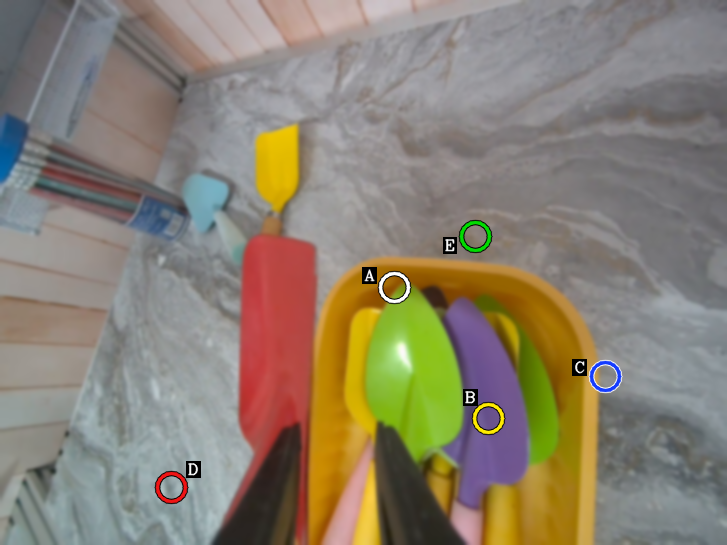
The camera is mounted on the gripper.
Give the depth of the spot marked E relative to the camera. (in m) 0.262
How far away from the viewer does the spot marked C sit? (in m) 0.209
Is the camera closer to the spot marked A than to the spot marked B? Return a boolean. false
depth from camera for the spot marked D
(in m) 0.343
